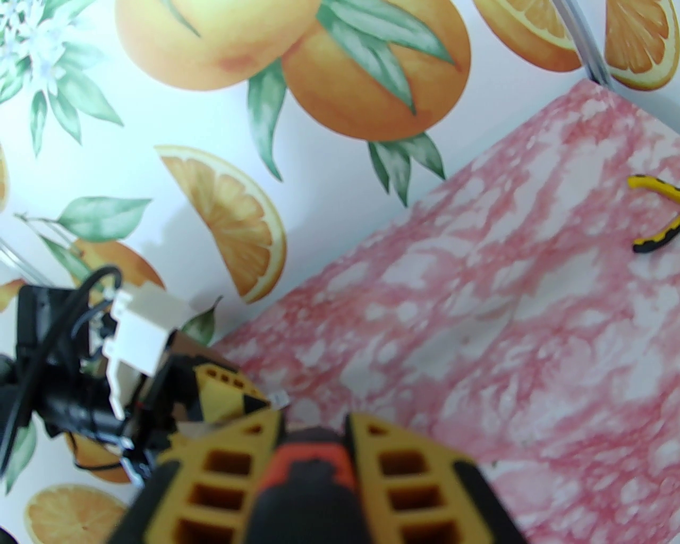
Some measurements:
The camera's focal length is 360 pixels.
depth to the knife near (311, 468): 58 millimetres.
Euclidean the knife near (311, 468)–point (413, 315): 378 millimetres.
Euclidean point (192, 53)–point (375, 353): 474 millimetres.
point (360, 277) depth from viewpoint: 539 millimetres.
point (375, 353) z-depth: 422 millimetres.
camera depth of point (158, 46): 397 millimetres.
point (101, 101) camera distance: 444 millimetres.
